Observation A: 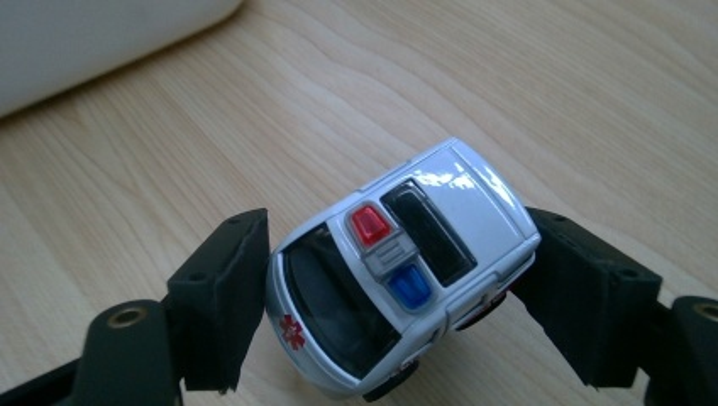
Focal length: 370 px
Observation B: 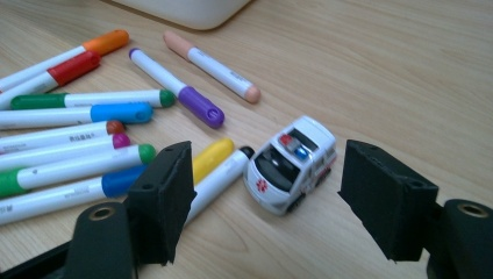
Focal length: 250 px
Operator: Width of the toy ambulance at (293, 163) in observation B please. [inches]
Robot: A gripper closing on the toy ambulance at (293, 163) in observation B needs an opening of about 1.7in.
